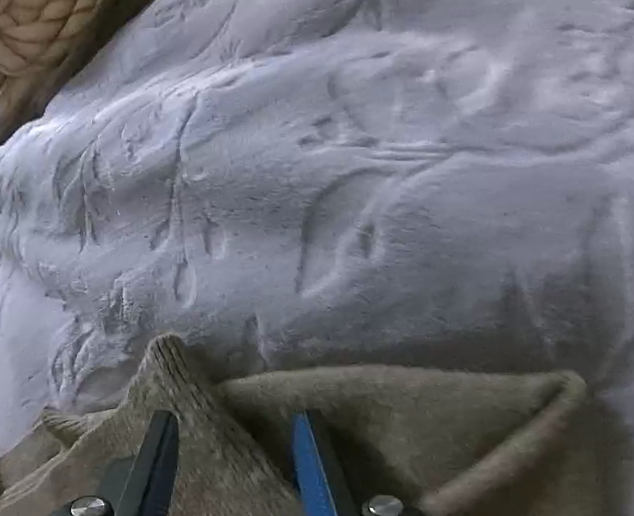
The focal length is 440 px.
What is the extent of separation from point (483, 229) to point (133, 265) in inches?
5.28

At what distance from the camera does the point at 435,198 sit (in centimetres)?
12.0

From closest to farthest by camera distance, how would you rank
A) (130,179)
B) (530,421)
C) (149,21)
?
(530,421), (130,179), (149,21)

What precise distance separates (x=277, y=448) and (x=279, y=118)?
11.0 centimetres

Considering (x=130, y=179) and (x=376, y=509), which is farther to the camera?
(x=130, y=179)

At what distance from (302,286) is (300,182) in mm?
33

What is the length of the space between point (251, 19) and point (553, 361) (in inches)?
7.12

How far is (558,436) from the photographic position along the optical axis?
91mm

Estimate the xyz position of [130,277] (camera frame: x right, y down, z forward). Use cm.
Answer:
(-7.6, 0.7, 17.1)

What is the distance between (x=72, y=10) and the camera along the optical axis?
263mm

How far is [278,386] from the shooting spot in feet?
0.438

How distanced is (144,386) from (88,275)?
65mm

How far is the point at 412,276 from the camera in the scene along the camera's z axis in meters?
0.120

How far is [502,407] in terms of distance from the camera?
0.333 feet

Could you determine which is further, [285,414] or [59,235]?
[59,235]

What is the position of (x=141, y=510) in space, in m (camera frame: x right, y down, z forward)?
(-0.032, 0.048, 0.070)

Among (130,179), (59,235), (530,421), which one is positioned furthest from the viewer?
(59,235)

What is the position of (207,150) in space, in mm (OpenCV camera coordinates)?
(-39, -40, 156)

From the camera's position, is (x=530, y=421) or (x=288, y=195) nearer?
(x=530, y=421)

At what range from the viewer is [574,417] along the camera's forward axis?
0.091 m

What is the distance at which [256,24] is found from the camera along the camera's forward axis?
180mm

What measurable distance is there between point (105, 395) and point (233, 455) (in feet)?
0.281

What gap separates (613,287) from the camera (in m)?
0.095
